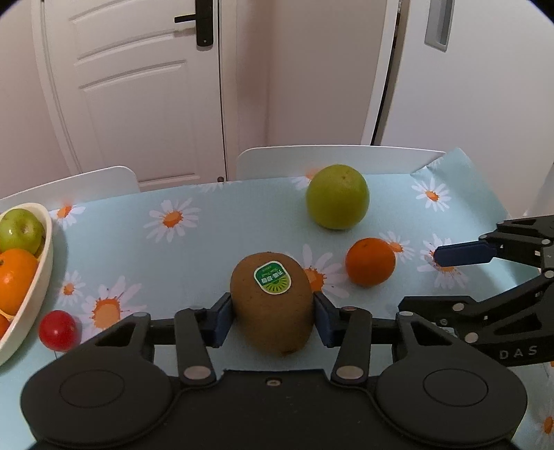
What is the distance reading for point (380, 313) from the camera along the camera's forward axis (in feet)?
0.552

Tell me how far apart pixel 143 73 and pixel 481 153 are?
3.738 ft

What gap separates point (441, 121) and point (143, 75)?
1.033 meters

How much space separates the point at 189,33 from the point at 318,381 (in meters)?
1.096

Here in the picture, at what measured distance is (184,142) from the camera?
106.0cm

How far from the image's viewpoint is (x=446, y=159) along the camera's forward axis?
10.23 inches

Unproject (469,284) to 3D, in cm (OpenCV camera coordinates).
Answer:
(17.9, 4.1, 18.4)

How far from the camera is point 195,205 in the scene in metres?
0.233

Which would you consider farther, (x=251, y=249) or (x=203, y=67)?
(x=203, y=67)

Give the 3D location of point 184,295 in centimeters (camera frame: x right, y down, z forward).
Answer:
(-6.3, 3.9, 17.2)

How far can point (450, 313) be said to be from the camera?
0.375 ft

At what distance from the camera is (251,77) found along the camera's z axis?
902 mm

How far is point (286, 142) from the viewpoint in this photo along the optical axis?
30.50 inches

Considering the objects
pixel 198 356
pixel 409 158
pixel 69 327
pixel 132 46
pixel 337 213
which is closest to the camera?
pixel 198 356

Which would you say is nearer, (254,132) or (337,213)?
(337,213)

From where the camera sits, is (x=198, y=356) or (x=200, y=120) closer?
(x=198, y=356)

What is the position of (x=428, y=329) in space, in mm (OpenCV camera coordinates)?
(57, 33, 79)

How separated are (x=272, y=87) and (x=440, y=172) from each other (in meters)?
0.794

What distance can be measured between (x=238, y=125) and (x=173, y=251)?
3.305 ft

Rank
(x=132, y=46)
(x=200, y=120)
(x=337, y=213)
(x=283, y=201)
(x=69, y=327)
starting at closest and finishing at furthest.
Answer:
(x=69, y=327), (x=337, y=213), (x=283, y=201), (x=132, y=46), (x=200, y=120)

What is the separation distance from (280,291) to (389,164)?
0.229 meters

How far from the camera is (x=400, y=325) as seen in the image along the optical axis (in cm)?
8.5

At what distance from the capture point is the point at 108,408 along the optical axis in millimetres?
40
